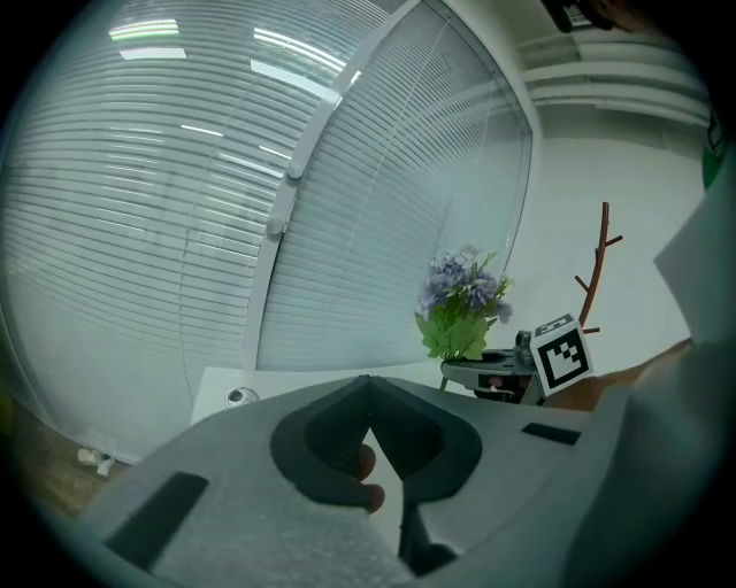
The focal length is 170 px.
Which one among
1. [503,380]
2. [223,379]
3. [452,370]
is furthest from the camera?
[223,379]

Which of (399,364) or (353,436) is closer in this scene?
(353,436)

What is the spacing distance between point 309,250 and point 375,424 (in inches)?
13.39

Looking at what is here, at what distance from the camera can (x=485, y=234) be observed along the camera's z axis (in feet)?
2.200

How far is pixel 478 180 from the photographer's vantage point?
54.8 cm

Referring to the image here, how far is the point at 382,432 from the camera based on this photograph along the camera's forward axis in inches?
3.44

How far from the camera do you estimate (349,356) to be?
19.68 inches

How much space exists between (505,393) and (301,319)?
412 millimetres

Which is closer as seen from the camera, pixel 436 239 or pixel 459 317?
pixel 459 317

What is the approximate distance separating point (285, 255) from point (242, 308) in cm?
14.2

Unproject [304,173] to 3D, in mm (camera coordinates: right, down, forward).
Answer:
(-128, -235, 293)

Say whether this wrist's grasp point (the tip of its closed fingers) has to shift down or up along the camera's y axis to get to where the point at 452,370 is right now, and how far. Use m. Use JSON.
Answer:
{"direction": "down", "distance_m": 0.058}

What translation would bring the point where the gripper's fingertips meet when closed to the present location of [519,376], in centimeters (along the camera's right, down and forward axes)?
(16.7, 4.4, 4.3)

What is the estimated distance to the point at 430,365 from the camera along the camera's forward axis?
690mm

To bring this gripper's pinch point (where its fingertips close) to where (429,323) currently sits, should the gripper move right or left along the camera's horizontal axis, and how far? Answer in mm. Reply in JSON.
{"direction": "right", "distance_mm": 75}

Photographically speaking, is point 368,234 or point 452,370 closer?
point 452,370

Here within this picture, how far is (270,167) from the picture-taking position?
0.249 meters

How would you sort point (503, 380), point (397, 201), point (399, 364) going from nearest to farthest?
1. point (503, 380)
2. point (397, 201)
3. point (399, 364)

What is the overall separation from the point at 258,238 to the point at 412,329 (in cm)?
53.5

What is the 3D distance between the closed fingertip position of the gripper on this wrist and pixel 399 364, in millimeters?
579

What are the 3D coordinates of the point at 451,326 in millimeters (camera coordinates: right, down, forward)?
(111, 47, 219)

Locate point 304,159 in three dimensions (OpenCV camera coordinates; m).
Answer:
(-0.119, -0.245, 0.261)

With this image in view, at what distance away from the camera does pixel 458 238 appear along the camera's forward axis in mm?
577

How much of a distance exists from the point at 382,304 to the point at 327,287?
6.92 inches

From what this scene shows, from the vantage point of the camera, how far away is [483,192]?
57.9 centimetres

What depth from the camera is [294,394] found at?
0.073m

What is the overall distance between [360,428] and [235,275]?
0.339 m
